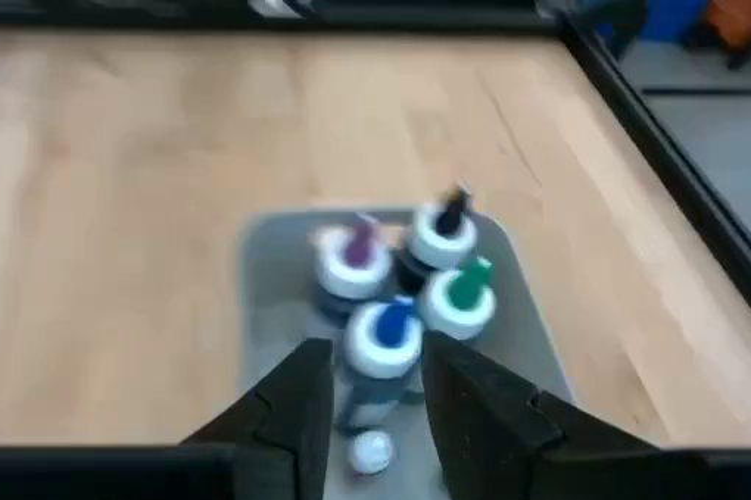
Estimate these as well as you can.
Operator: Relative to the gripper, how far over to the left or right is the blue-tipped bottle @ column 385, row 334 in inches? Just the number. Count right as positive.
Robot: 0.4
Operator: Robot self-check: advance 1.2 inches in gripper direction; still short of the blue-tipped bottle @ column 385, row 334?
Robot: Yes.
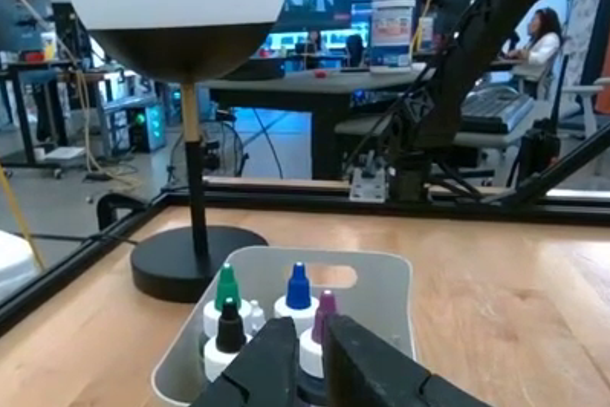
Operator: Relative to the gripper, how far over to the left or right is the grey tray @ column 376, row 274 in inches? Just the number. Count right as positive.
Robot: 3.2
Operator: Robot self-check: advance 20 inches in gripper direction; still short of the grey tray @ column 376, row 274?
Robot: No.
